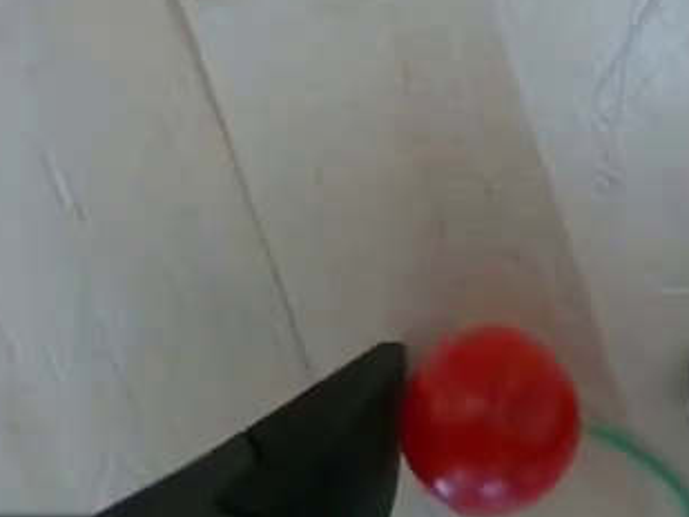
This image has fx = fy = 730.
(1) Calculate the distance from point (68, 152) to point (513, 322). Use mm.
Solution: 72 millimetres
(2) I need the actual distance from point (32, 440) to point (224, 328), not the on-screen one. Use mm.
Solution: 35 millimetres
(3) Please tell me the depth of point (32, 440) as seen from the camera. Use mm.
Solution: 124 millimetres
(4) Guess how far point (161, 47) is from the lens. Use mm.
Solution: 115 millimetres
